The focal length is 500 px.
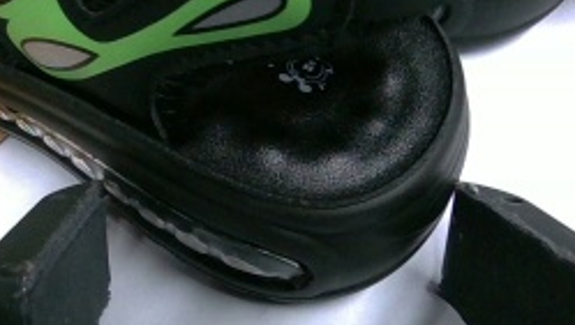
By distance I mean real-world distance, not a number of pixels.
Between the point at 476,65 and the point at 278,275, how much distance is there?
0.084m

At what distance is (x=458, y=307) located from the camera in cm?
10.0

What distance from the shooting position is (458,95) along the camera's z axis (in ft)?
0.337

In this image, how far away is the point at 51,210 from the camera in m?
0.076

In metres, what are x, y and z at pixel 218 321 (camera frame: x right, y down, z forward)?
(-0.015, 0.034, 0.104)

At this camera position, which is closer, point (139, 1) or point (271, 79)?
point (139, 1)

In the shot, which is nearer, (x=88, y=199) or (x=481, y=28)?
(x=88, y=199)

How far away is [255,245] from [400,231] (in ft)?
0.091

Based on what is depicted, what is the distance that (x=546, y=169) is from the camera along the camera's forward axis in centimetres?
12.6

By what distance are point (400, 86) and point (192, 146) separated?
0.138 feet

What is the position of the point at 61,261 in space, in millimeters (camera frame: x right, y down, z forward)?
(-32, 14, 68)

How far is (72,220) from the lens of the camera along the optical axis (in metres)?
0.075

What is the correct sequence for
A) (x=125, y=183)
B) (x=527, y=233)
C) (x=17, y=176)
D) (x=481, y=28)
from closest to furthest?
(x=527, y=233)
(x=125, y=183)
(x=17, y=176)
(x=481, y=28)

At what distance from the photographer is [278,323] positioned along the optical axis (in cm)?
10.5

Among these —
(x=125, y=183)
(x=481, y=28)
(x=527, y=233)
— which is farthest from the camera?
(x=481, y=28)

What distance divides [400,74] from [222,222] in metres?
0.045

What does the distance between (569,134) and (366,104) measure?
63 millimetres

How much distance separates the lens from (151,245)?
0.112 metres

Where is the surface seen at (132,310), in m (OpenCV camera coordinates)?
(-0.034, 0.032, 0.104)

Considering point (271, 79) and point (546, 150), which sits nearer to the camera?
point (271, 79)

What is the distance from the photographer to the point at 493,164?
0.413ft

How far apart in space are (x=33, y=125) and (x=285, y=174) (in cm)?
5.7

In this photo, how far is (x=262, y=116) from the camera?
0.097 metres
